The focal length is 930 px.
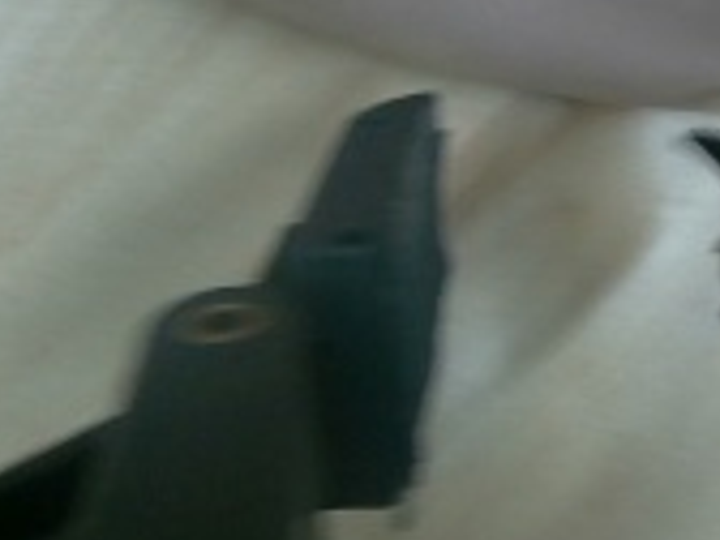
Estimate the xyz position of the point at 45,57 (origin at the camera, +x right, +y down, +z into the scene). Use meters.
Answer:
(-0.037, -0.026, 0.120)

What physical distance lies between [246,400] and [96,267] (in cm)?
6.0

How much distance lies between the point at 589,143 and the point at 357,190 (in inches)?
1.84

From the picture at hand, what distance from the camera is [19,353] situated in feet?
0.42

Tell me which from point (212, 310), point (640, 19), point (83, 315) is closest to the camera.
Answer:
point (212, 310)

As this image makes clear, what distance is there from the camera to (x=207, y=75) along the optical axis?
0.392 ft

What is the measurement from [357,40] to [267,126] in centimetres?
1.6

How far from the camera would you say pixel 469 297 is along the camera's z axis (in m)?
0.12

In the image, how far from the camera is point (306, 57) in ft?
0.39

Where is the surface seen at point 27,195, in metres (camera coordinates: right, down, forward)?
(-0.040, -0.010, 0.123)

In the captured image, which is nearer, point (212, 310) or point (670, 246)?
point (212, 310)

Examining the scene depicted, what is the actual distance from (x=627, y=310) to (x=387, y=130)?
49mm

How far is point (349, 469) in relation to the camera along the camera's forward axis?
84 millimetres

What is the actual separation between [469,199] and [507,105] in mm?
13

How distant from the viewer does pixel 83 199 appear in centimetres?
12.3

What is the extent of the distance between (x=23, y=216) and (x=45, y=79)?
0.02 m

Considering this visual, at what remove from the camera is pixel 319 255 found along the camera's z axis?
79 millimetres

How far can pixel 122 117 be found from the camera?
0.12 metres

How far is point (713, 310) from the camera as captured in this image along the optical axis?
0.12 metres

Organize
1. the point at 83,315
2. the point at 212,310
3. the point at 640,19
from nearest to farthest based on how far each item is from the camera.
the point at 212,310 → the point at 640,19 → the point at 83,315

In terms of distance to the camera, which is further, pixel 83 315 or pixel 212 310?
pixel 83 315

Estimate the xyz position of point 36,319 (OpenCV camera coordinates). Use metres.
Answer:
(-0.039, 0.006, 0.126)
